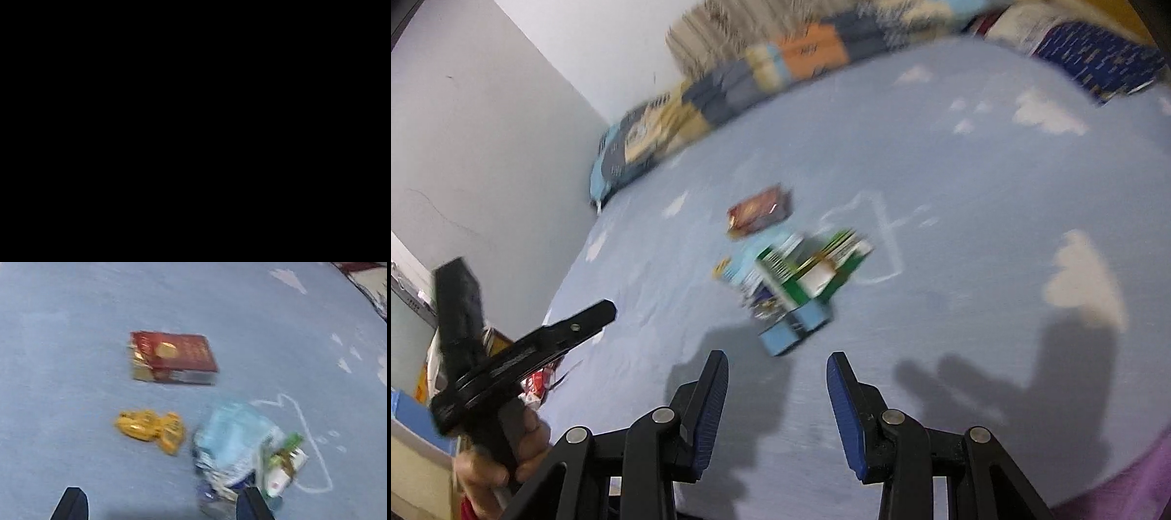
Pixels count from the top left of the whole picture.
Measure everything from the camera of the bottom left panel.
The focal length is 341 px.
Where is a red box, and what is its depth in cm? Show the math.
Pixel: (173, 358)
Edges: (130, 355), (216, 361)
Size in the image = √((216 − 130)² + (361 − 355)²) = 86 px
True size ≈ 8.9 cm
Distance = focal length × true size ÷ size in the image = 341 × 8.9 ÷ 86 = 35.3 cm
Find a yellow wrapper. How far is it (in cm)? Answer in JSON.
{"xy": [151, 429], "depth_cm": 29.0}
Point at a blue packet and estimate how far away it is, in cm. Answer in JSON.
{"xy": [231, 451], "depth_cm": 25.5}
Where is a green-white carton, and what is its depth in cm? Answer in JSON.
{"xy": [286, 464], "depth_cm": 30.3}
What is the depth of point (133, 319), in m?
0.397
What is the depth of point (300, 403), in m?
0.394
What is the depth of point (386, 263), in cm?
80.7
